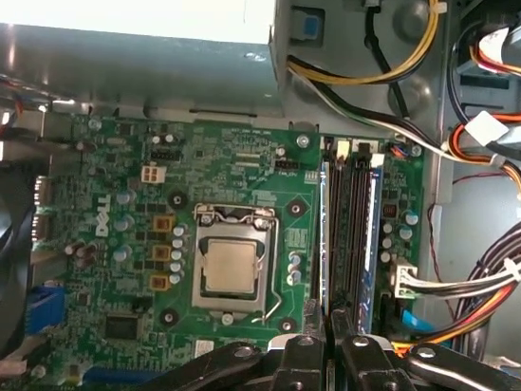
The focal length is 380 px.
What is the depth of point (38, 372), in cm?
23.3
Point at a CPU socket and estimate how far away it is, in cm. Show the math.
Position in the image: (237, 236)
Edges: (235, 319), (239, 206)
Span in pixels = sqrt((239 - 235)^2 + (319 - 206)^2) = 113 px
Real span ≈ 7.2 cm
Distance = focal length * real span / span in pixels = 380 * 7.2 / 113 = 24.2 cm
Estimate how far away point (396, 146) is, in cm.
23.5
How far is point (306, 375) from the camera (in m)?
0.083
